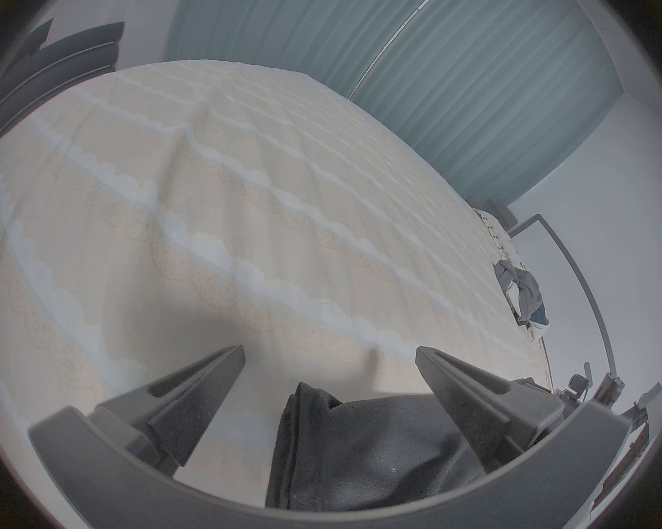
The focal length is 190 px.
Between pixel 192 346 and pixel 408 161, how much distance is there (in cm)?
68.8

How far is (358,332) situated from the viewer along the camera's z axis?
0.123 meters

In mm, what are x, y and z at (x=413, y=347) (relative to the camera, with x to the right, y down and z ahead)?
(71, 71, 144)

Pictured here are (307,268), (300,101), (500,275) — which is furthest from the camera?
(500,275)

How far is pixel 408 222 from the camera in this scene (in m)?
0.263

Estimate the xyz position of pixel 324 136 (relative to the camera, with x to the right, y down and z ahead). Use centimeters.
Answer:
(-1.0, -20.8, 26.7)

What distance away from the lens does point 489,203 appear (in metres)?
1.437

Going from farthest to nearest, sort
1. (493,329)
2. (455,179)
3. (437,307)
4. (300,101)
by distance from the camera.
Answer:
(455,179) → (300,101) → (493,329) → (437,307)

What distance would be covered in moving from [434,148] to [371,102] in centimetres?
59.3

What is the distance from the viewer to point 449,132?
106.0cm

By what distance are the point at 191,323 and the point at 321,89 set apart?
35.75 inches

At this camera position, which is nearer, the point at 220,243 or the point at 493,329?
the point at 220,243

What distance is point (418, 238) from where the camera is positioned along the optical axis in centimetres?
25.5

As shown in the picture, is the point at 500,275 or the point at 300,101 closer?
the point at 300,101

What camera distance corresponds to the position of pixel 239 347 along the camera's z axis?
3.00 inches

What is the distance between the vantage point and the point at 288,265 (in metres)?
0.119

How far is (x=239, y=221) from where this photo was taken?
114mm

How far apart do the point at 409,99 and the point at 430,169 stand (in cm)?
67.2

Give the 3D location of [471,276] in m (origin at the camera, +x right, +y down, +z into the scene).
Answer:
(0.289, 0.026, 0.329)

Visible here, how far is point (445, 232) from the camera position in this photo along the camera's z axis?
35.8 cm

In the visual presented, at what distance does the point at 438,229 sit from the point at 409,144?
127.3 cm

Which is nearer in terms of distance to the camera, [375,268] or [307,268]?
[307,268]

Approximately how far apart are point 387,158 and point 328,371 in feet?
1.504
